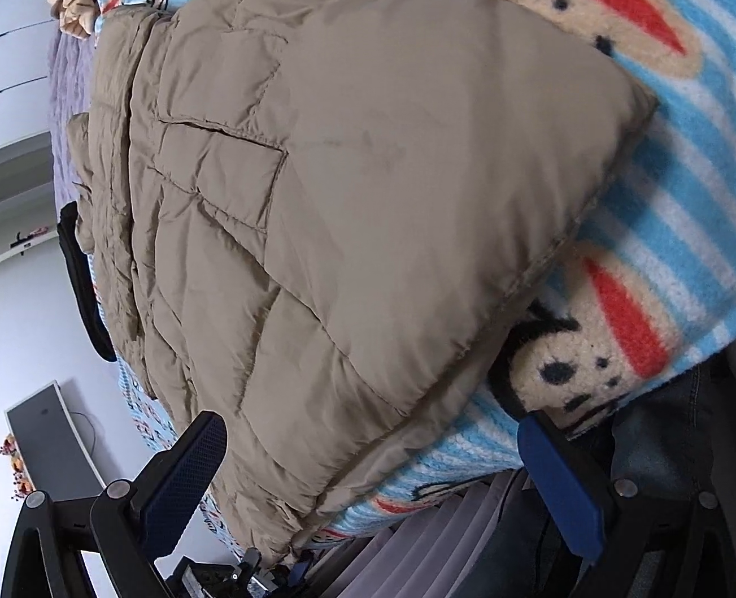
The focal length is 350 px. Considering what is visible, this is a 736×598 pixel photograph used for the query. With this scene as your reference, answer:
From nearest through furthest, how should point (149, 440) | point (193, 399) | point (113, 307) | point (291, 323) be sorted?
point (291, 323)
point (193, 399)
point (113, 307)
point (149, 440)

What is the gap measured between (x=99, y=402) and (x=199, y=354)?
1.937 m

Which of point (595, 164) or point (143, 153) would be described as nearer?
point (595, 164)

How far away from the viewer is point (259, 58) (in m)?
0.109

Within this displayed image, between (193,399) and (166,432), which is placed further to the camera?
(166,432)

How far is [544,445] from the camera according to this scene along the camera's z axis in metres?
0.082

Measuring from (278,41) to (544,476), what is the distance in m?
0.171

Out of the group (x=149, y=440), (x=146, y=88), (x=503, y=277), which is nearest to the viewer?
(x=503, y=277)

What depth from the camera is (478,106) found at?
68mm

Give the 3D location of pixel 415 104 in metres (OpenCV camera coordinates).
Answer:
(0.012, -0.049, 0.077)

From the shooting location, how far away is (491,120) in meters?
0.067

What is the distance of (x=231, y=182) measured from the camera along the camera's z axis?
13.1 centimetres

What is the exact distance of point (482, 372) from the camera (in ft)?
0.325

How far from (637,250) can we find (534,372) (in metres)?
0.051

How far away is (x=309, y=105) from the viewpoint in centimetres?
9.6

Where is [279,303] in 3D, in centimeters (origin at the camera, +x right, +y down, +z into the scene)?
(-3.3, 0.2, 12.9)

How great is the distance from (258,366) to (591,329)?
13.1cm

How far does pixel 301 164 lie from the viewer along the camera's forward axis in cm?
10.3

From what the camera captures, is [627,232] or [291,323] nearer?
[627,232]

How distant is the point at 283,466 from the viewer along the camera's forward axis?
0.526ft

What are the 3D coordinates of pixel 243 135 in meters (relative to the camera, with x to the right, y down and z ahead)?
(-0.050, -0.066, 0.122)
